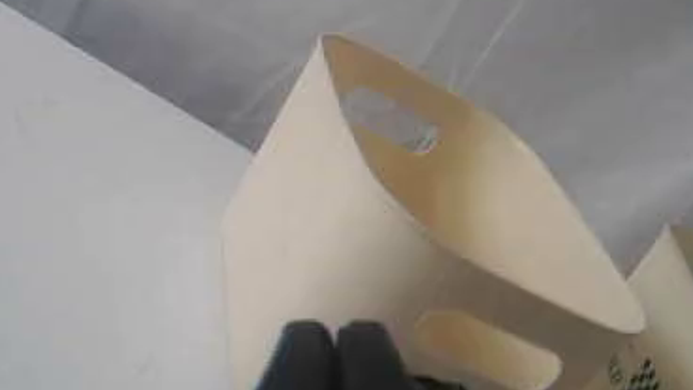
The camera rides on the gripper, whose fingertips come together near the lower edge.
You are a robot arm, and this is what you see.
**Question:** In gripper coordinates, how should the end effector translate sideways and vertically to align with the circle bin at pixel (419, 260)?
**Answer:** Right 40 millimeters / down 115 millimeters.

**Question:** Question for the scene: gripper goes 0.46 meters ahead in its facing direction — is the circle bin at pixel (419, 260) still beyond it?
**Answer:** No.

